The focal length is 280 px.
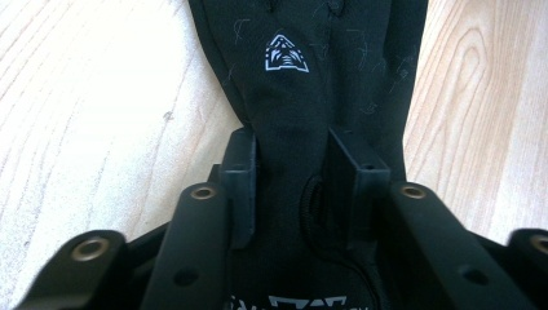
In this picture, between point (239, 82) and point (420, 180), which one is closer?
point (239, 82)

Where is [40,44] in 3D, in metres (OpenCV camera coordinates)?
(-0.089, -0.042, 0.106)

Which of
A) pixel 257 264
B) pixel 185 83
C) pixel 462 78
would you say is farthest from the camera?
pixel 462 78

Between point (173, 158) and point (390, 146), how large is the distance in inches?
3.48

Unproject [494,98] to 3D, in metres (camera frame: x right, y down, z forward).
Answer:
(0.120, -0.031, 0.152)

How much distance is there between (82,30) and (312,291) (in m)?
0.13

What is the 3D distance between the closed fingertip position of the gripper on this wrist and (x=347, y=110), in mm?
28

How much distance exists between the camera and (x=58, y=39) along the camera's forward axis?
107mm

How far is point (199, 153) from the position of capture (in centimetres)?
11.0

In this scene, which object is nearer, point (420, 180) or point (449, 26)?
point (420, 180)

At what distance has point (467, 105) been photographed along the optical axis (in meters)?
0.15

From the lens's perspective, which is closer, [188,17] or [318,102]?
[318,102]

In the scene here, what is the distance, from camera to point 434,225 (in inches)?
2.44

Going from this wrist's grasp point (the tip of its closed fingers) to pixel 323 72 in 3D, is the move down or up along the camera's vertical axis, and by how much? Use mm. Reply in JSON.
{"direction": "up", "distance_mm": 34}

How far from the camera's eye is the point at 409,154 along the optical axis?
0.429 ft

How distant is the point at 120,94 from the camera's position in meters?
0.11

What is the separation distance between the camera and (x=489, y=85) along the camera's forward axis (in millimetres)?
153

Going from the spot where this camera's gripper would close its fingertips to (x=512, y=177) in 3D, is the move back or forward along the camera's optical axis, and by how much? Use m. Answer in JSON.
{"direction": "forward", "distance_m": 0.032}

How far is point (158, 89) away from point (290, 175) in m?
0.06

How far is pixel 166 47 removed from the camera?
0.383ft

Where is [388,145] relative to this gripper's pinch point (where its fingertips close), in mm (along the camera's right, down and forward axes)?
(38, -6, 6)

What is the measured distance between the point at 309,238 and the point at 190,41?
0.306ft

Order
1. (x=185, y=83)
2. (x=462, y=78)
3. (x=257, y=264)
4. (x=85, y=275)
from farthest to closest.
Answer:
(x=462, y=78) → (x=185, y=83) → (x=257, y=264) → (x=85, y=275)

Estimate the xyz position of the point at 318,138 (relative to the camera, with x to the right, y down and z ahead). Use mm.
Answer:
(15, -6, 96)

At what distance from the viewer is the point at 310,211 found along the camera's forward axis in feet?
0.29

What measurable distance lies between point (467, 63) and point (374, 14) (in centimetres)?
7.3

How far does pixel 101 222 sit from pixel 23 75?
62 mm
